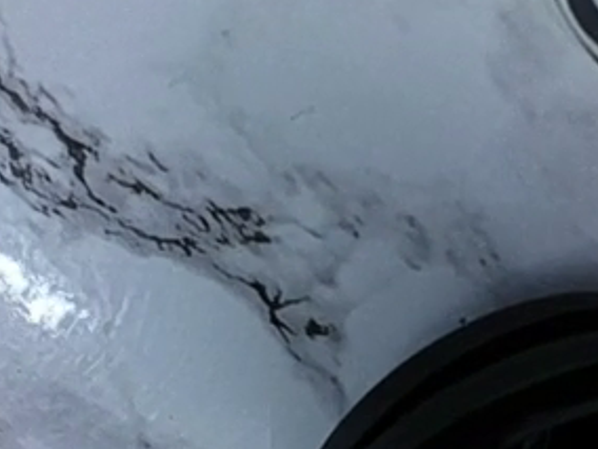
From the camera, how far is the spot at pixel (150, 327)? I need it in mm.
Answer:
around 115 mm
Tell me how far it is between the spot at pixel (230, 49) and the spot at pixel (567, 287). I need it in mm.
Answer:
around 67 mm
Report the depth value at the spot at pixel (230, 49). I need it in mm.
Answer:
around 103 mm
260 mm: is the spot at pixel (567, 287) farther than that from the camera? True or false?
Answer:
false
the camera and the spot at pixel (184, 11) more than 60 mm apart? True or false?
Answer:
true
